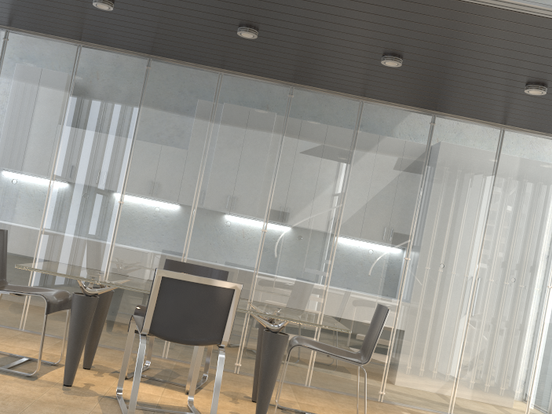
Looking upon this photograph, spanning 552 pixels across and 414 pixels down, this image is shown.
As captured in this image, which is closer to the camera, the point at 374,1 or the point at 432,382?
the point at 374,1

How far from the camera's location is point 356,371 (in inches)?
250

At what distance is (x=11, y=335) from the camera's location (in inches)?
231

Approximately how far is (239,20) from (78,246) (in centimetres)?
263

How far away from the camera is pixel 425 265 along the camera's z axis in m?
6.45

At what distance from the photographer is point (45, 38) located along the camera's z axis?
250 inches

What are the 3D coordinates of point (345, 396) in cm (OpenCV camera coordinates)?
(62, 171, 629)

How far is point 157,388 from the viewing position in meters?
5.05

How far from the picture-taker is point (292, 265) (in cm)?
637

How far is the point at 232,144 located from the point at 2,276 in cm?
236

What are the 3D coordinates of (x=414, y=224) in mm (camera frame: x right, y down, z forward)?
(1258, 160, 6450)

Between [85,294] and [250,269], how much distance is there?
202 cm

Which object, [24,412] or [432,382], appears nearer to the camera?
[24,412]

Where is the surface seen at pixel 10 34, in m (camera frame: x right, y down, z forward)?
(-2.43, -1.58, 6.29)

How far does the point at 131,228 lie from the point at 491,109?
10.9 feet

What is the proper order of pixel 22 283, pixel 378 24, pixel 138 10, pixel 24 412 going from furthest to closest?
pixel 22 283 > pixel 138 10 > pixel 378 24 > pixel 24 412

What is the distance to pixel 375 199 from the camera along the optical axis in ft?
21.2

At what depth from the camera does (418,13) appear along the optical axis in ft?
13.8

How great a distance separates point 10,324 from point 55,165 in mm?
1511

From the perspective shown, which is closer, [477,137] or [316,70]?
[316,70]

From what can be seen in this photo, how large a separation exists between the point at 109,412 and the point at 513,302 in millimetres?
3968

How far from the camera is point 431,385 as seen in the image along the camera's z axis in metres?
6.42

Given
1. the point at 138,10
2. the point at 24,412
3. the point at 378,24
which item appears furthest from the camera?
the point at 138,10
